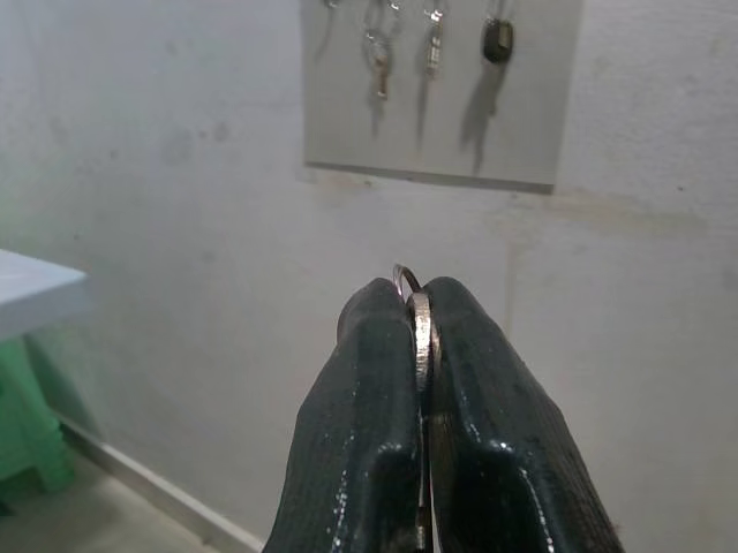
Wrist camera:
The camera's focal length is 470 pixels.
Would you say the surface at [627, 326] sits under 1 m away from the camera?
yes
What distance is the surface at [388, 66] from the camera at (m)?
It's roughly 0.48 m from the lens.
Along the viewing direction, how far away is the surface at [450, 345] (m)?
The camera is 0.07 m from the surface at [450, 345].
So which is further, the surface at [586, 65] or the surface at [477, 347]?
The surface at [586, 65] is further away.
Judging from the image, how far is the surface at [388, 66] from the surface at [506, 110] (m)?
They're about 0.13 m apart.
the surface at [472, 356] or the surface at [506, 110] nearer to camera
The surface at [472, 356] is closer.
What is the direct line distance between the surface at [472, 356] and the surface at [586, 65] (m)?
0.42 m or so.
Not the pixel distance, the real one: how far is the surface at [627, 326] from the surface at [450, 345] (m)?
It comes to 0.44 m.
